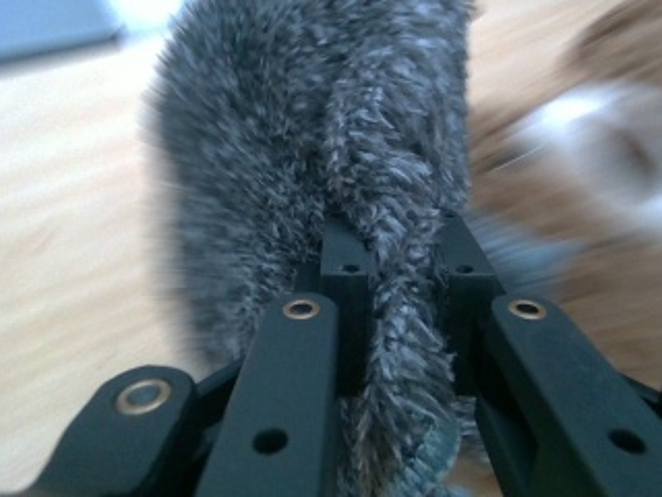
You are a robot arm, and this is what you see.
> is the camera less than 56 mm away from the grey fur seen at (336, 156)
no
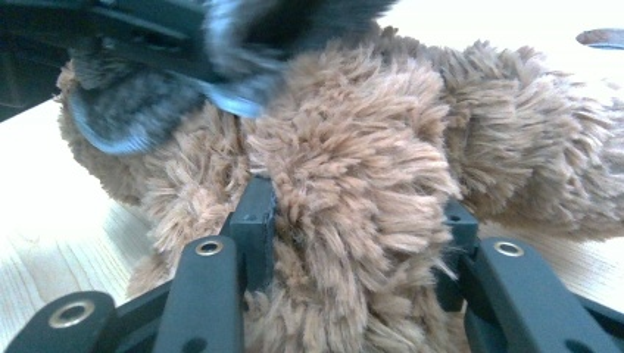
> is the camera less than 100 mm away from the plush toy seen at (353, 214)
yes
